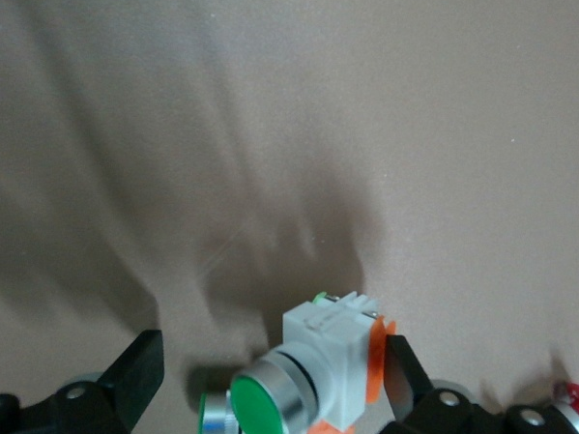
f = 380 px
distance camera to the green button at [318, 374] (metres)	0.129
